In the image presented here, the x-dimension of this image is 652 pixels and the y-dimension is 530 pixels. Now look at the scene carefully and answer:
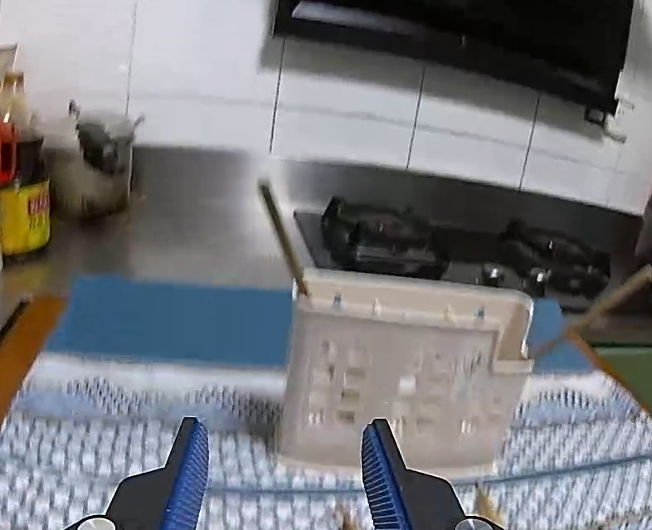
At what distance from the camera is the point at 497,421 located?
38.7 centimetres

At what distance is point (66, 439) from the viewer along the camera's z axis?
35.8 cm

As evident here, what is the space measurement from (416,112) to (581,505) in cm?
97.1

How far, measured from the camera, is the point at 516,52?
1089 millimetres

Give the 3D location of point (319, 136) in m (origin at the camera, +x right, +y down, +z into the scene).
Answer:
(-0.012, -0.294, 1.147)

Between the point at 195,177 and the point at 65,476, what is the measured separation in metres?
0.861

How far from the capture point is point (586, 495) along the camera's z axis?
39.0 cm

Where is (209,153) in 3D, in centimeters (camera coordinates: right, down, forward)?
(-25.3, -24.9, 109.1)

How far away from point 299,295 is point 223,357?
0.705 feet

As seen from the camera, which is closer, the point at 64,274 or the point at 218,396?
the point at 218,396

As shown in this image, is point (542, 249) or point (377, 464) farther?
point (542, 249)

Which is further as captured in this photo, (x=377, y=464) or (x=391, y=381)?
(x=391, y=381)

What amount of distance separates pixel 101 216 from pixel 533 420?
82.2cm

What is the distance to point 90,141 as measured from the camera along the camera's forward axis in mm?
773

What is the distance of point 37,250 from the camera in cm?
72.6

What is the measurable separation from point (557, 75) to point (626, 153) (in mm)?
393

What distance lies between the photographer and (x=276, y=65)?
3.495 feet

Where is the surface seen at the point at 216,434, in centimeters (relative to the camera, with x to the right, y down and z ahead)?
(-9.2, 14.2, 40.7)

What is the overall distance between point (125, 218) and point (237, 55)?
43.0 cm

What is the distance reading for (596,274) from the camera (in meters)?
1.033

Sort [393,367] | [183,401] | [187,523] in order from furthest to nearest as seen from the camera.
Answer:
[183,401] > [393,367] > [187,523]

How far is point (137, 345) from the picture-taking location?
510 mm

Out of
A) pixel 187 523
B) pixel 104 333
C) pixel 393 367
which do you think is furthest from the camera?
pixel 104 333
